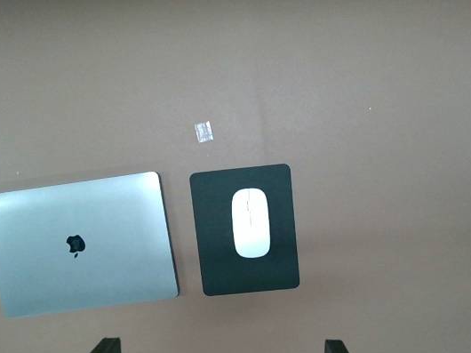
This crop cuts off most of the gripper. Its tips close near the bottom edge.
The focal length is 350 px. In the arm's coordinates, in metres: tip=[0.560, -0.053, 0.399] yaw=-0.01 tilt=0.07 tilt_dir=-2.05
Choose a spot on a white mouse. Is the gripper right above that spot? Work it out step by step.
White mouse: pixel (249, 206)
Spot straight below the gripper: (246, 218)
Offset right in the image: about 0.004 m
Offset up in the image: about 0.019 m
Image right, in the arm's axes = (cos(yaw), sin(yaw)) = (cos(-0.01), sin(-0.01)) = (1.000, -0.010)
Image up, in the arm's axes = (-sin(yaw), cos(yaw)) = (0.010, 1.000)
Move = offset right * image right + offset up * image up = 0.004 * (1.000, -0.010) + 0.019 * (0.010, 1.000) = (0.004, 0.019) m
Target = tip + move = (0.560, -0.053) + (0.004, 0.019) = (0.564, -0.034) m
Length of the move = sqrt(0.004^2 + 0.019^2) = 0.019 m
Lined up (within 0.02 m)? 0.019 < 0.02, so yes
